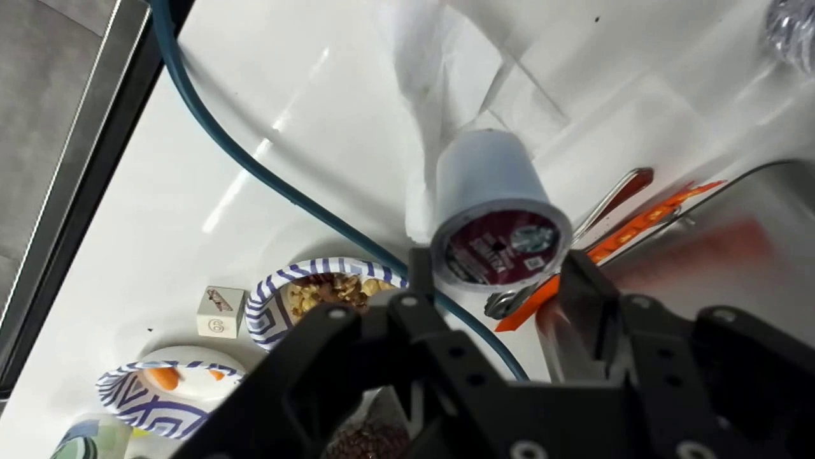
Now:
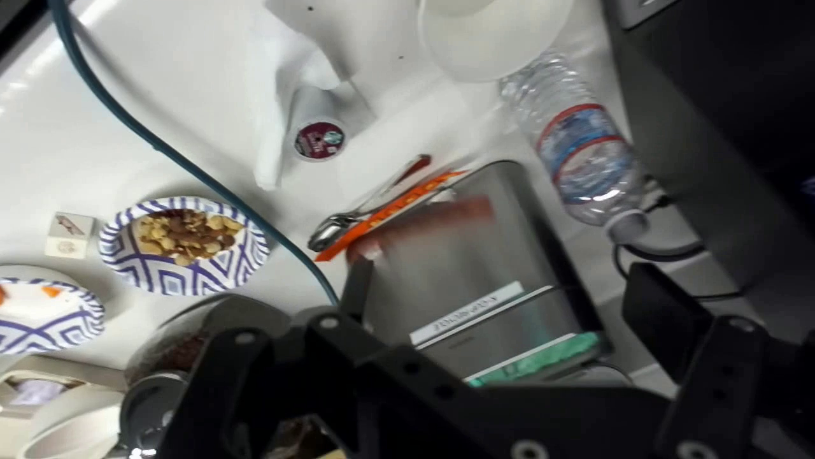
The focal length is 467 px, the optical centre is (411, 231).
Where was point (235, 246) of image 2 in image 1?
hidden
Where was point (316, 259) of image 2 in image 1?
[496, 328]
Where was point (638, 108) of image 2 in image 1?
out of view
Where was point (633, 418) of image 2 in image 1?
on the gripper
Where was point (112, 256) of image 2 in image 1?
[261, 334]
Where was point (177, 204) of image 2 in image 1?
[319, 267]
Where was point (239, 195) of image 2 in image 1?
[392, 252]
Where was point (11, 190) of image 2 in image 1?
[164, 266]
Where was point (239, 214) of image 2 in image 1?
[393, 275]
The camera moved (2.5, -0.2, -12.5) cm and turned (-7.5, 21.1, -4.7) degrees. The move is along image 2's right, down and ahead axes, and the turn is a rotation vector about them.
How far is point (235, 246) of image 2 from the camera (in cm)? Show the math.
Match in image 1: hidden, so can't triangulate
Estimated depth ≈ 50.0 cm
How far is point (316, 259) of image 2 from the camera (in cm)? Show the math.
Match in image 1: (496, 328)
Lens distortion: small
With the camera's turn undone = (496, 328) rotated by (7.5, -21.1, 4.7) degrees = (316, 265)
Parallax in y = 265 - 259 = 6 px, too small to triangulate
Estimated depth ≈ 56.2 cm
